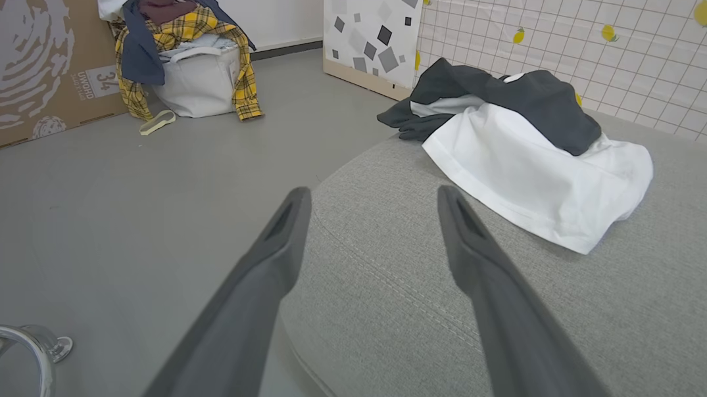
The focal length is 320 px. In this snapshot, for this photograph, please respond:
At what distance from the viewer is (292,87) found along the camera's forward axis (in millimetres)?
1470

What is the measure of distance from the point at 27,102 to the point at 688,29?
6.200 feet

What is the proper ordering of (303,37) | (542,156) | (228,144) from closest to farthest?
(542,156) → (228,144) → (303,37)

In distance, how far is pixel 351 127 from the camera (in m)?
1.176

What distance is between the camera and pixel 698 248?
252 mm

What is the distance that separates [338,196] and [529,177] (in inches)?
7.30

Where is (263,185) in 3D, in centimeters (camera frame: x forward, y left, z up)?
(91.1, 25.2, 4.0)

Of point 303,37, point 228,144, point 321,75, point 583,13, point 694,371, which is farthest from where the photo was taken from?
point 303,37

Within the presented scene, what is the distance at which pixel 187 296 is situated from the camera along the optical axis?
2.100 ft

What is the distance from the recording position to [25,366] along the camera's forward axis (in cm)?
51.5

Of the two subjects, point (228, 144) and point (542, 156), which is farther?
point (228, 144)

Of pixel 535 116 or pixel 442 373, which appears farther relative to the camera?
pixel 535 116

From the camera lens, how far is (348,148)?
105.3 cm

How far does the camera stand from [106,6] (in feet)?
3.035

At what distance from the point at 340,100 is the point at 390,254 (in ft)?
3.870

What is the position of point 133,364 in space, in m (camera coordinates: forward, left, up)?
(0.541, 0.360, -0.273)

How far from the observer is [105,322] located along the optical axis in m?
0.595

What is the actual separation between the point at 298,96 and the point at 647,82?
1.188 meters

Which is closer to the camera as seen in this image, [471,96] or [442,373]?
[442,373]

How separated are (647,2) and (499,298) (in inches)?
41.27

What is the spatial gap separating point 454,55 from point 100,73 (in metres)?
1.243

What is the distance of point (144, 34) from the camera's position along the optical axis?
3.075ft

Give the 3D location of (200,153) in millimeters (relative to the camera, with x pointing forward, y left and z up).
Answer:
(1029, 487, 146)
